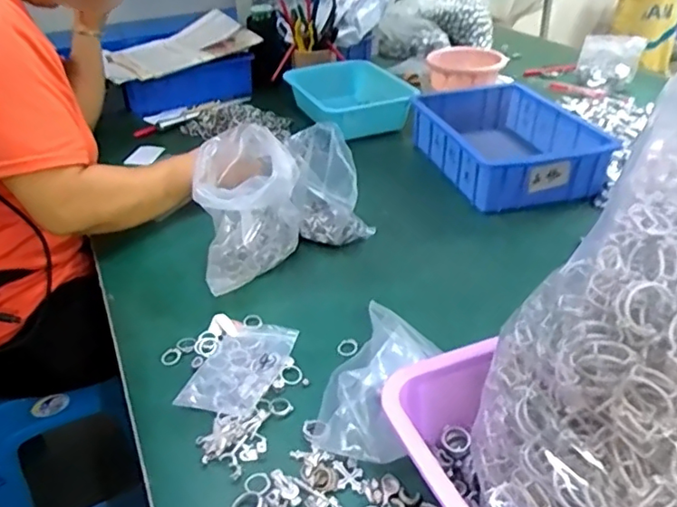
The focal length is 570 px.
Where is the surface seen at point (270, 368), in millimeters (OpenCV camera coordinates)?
(-66, 111, 545)

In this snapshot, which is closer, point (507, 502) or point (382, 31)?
point (507, 502)

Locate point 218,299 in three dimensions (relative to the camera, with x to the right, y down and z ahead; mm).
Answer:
(-134, 51, 626)

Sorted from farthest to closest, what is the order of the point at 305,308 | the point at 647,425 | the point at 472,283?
the point at 472,283 → the point at 305,308 → the point at 647,425

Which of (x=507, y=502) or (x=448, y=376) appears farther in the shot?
(x=448, y=376)

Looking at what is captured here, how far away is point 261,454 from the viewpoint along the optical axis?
1.551 ft

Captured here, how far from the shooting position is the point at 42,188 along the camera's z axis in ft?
2.069

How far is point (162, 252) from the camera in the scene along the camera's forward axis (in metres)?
0.757

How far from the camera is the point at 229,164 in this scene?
0.706 m

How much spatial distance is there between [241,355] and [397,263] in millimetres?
261

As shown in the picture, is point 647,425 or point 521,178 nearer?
point 647,425

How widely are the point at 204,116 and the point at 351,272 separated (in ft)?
1.755

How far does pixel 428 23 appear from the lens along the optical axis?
1.430 meters

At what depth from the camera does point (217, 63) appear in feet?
3.760

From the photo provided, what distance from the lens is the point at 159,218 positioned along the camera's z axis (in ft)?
2.570

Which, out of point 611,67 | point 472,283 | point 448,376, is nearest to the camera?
point 448,376

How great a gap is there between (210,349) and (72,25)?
2.180 feet

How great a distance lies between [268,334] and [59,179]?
1.007 ft

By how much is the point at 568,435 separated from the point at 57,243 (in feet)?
2.313

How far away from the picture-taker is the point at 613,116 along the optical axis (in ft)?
3.461

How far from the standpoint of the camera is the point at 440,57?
1.165 metres

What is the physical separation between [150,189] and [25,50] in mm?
213

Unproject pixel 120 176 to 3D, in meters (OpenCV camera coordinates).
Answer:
(-0.276, -0.098, 0.697)
